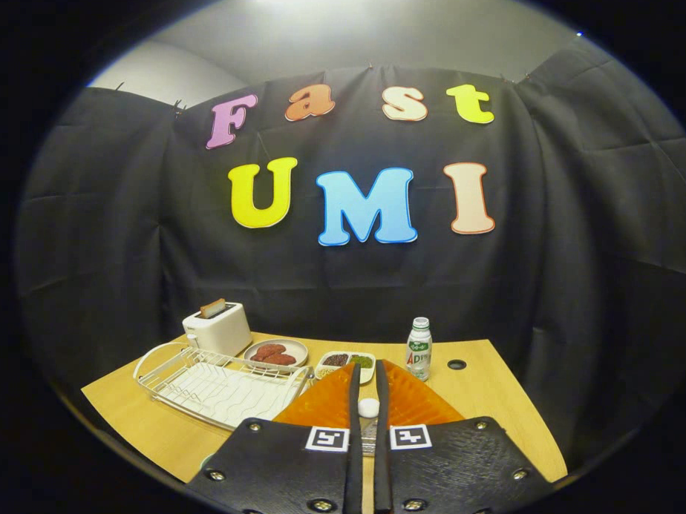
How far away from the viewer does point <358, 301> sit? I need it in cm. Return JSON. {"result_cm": 84.8}
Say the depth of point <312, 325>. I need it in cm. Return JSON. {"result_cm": 88.3}
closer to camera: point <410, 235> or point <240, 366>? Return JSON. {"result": "point <240, 366>"}
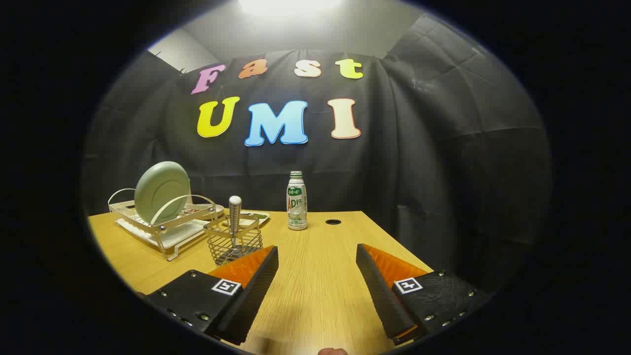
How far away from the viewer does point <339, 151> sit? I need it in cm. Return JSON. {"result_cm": 81.1}
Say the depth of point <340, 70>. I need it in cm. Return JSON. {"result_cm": 82.4}
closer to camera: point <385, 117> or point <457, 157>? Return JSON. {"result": "point <457, 157>"}
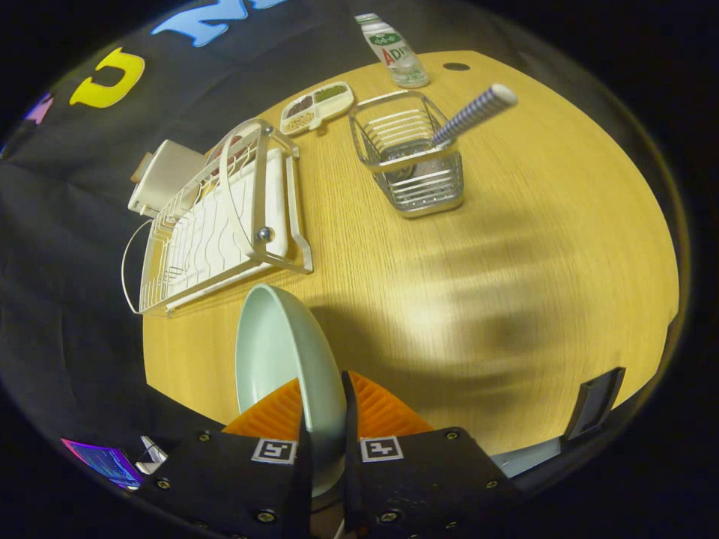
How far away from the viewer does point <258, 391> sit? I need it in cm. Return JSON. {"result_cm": 21.5}
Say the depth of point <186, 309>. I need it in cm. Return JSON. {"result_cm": 38.3}
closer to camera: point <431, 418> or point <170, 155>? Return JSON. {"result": "point <431, 418>"}
